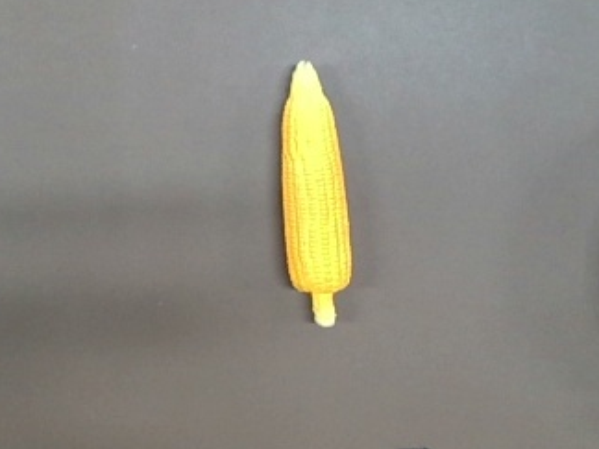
Query: Tell me the actual length of the yellow-orange corn cob at pixel (311, 159). Measure in cm. Digits only.
Result: 21.1
Query: The yellow-orange corn cob at pixel (311, 159) width in cm? Digits only.
Result: 4.7
Query: How far into the scene is the yellow-orange corn cob at pixel (311, 159), counting from the camera in cm? Digits only.
Result: 54.7
